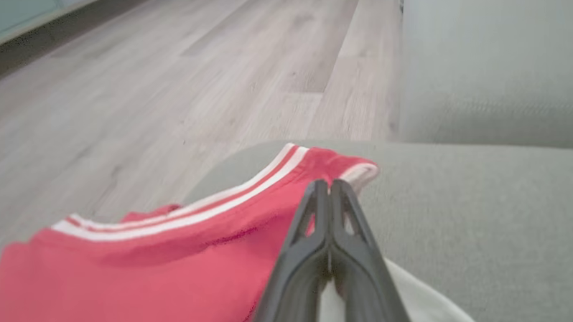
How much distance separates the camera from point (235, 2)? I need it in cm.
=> Point (235, 2) sits about 229.4 centimetres away.
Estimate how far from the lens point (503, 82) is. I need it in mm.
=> I'd estimate 450 millimetres.
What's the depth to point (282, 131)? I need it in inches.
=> Estimated at 41.5 inches.
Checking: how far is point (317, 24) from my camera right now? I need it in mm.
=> Its depth is about 1783 millimetres.
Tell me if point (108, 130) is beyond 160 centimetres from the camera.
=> No.
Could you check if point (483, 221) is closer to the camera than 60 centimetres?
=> Yes.
